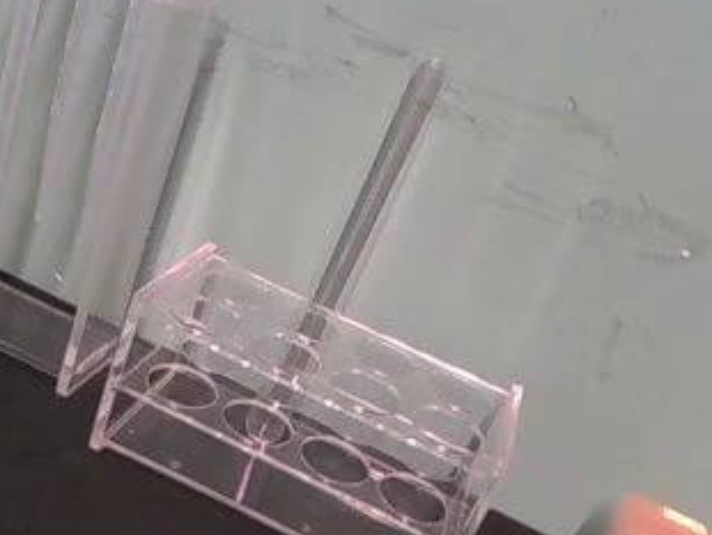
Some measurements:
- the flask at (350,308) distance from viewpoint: flask not found
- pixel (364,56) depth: 385 mm
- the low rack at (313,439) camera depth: 402 mm
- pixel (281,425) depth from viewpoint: 403 mm
